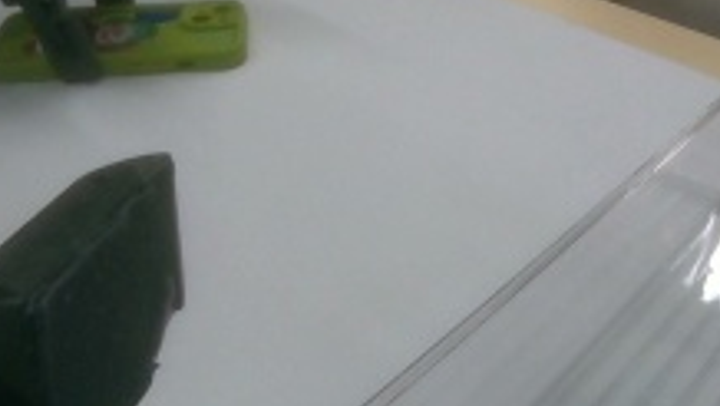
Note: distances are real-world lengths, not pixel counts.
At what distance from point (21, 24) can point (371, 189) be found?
0.261 meters

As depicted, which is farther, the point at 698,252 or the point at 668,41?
the point at 668,41

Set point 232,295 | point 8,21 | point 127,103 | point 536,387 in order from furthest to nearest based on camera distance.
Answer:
point 8,21 → point 127,103 → point 232,295 → point 536,387

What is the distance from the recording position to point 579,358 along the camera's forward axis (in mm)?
262

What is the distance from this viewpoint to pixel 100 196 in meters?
0.083

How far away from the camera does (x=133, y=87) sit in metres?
0.411

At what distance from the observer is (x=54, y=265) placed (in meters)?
0.069

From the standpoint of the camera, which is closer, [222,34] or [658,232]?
[658,232]

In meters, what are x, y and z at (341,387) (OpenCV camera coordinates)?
(-0.006, 0.063, 0.254)

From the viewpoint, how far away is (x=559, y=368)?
0.259 meters

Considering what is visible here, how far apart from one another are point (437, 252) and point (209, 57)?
0.198 metres

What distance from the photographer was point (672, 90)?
409 mm

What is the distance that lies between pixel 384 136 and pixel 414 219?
0.219 feet

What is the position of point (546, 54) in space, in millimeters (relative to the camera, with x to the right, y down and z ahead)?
(119, -95, 445)

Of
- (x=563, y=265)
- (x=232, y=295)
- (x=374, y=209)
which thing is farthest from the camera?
(x=374, y=209)

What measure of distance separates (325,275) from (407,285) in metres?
0.034

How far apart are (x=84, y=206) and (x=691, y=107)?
38.8 cm

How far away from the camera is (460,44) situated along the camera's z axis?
0.455m

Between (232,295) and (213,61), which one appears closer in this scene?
(232,295)

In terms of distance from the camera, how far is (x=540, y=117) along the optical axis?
0.388 metres

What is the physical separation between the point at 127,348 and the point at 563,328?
219 millimetres

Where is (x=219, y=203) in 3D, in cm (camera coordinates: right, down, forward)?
(-6.4, -0.1, 33.2)

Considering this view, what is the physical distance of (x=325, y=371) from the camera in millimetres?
259
